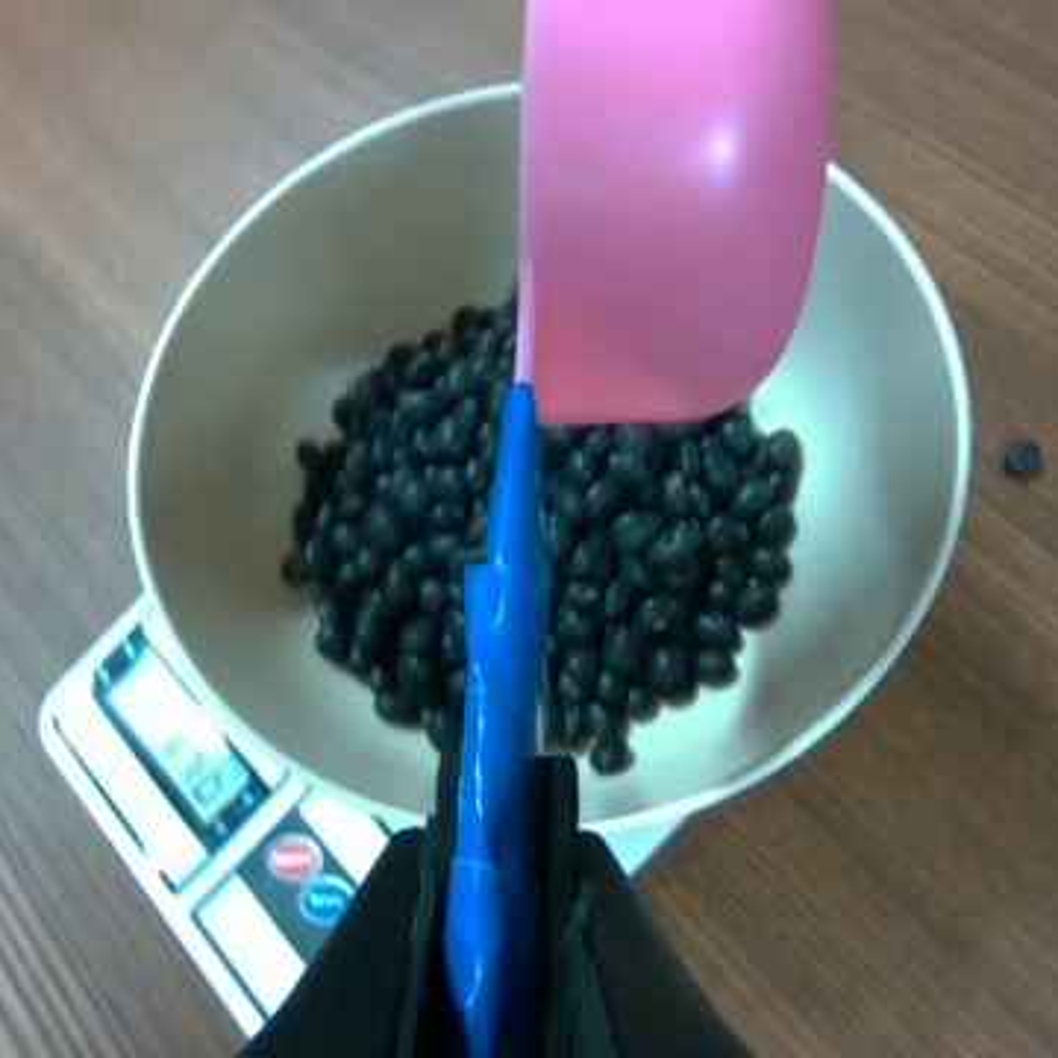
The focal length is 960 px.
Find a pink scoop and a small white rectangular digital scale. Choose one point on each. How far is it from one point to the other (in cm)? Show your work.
Pink scoop: at (677, 86), depth ≈ 11.9 cm
Small white rectangular digital scale: at (248, 850), depth ≈ 25.2 cm
Gap across the image ≈ 16.7 cm
Depth gap = 25.2 - 11.9 = 13.3 cm
Straight-line distance = √(gap across the image² + depth gap²) = √(16.7² + 13.3²) = 21.3 cm
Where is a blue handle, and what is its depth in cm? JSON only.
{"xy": [495, 821], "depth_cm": 8.3}
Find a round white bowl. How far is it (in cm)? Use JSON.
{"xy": [371, 245], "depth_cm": 24.2}
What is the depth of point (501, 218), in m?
0.248
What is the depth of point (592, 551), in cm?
22.4
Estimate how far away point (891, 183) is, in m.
0.317
